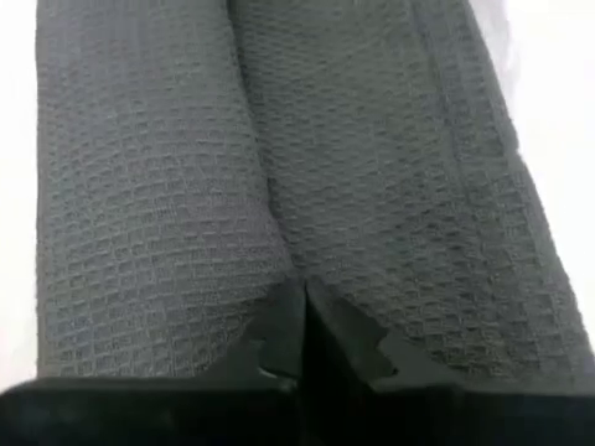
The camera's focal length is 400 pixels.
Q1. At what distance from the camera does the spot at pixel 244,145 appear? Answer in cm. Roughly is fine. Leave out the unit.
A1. 12

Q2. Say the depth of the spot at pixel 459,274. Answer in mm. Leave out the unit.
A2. 105

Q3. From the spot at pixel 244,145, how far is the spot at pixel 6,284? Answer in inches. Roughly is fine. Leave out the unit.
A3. 4

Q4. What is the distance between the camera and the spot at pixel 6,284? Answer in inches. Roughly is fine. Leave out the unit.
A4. 6

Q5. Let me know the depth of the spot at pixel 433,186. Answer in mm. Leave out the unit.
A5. 112

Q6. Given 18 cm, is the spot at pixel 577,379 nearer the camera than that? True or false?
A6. true

